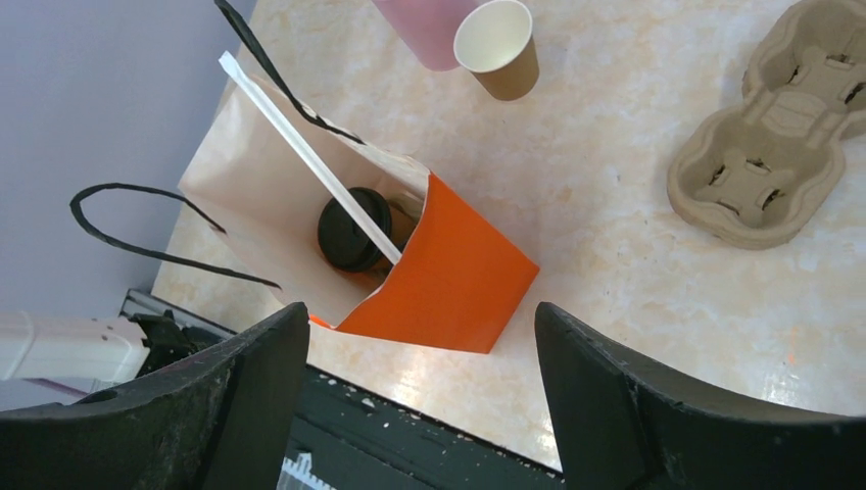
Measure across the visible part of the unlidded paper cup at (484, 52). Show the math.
True span ≈ 8.5 cm
Endpoints: (456, 56), (534, 46)
Apparent span = √((534 - 456)² + (56 - 46)²) = 79 px
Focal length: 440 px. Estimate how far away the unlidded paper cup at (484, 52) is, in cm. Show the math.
Depth = focal length × true span / apparent span = 440 × 8.5 / 79 = 47.3 cm
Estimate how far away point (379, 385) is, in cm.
53.6
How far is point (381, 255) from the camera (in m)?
0.443
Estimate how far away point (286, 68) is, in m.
0.765
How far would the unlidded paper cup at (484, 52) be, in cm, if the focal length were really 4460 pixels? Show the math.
Depth = focal length × true span / apparent span = 4460 × 8.5 / 79 = 479.9 cm
